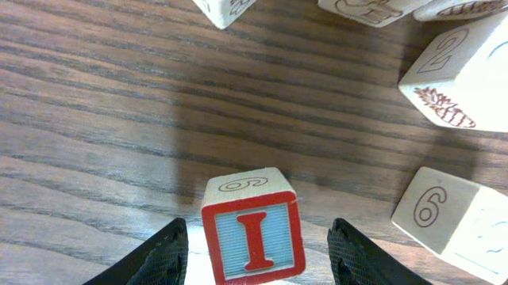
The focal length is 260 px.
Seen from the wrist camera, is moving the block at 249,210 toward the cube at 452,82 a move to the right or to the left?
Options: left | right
right
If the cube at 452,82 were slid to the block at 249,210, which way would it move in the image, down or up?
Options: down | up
down
